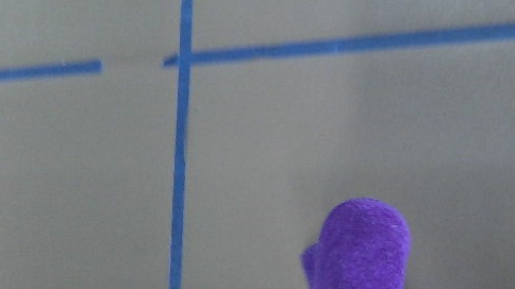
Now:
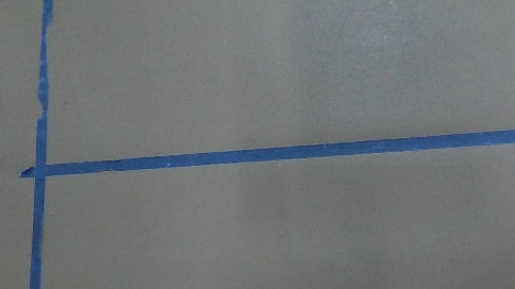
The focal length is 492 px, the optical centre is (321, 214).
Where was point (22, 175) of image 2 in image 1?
[165, 65]
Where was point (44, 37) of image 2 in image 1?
out of view
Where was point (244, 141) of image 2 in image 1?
[433, 21]
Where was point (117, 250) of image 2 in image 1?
[273, 152]
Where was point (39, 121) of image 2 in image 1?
[184, 0]
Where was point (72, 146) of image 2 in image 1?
[222, 29]
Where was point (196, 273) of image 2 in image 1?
[367, 182]
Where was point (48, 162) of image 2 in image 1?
[193, 48]
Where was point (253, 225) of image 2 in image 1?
[442, 126]
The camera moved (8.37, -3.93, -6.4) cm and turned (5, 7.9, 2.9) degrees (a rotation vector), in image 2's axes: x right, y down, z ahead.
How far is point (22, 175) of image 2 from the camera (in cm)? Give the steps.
In image 1: (165, 65)
Lens distortion: small
Corrected for the turn = (165, 65) rotated by (-5, -7.9, -2.9) degrees = (84, 114)
Disparity in x = 84 - 22 = 62 px
Pixels from centre = 84 - 321 = -237 px
Depth = (focal length * move right - pixels from centre * move ahead) / disparity = (492 * 8.37 - (-237) * (-6.4)) / 62 = (4118.04 - 1516.8) / 62 = 2601.24 / 62 = 42.0 cm
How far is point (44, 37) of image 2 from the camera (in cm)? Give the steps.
In image 1: out of view, so can't triangulate
Depth by eye: about 42.9 cm
